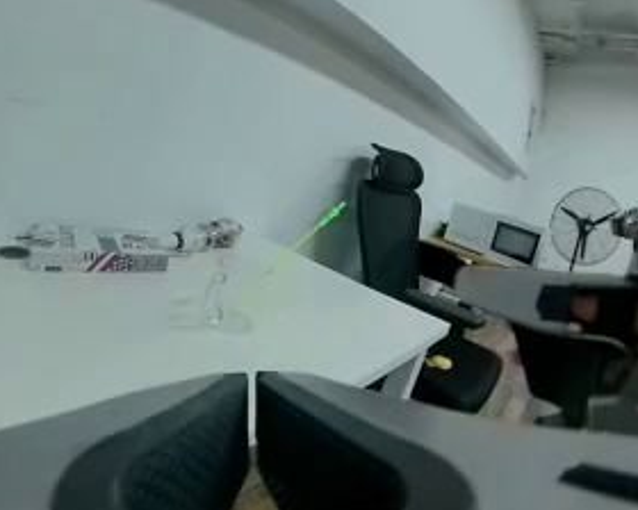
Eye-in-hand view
Taking the surface at column 178, row 99 as the reference, how far behind it is the stick at column 313, row 226 in depth? Tell me briefly.
=> 0.56 metres more distance.
what is distance between the cup at column 219, row 297 and the stick at column 313, row 226
Tell me briefly.
=> That's roughly 0.74 metres.
From this vantage point, how far off is the cup at column 219, row 297? Tell me briefly.
=> Depth: 0.59 metres.
